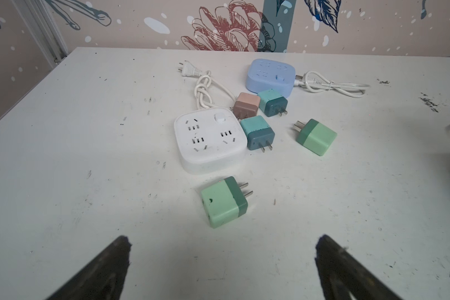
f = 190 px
Operator: Quick sanity check: is the teal plug at (259,132) closer than 50cm to the end effector tips? Answer yes or no.
Robot: Yes
Operator: Quick sanity check: is the power strip at (208,132) closer than 9cm to the end effector tips? Answer yes or no.
Robot: No
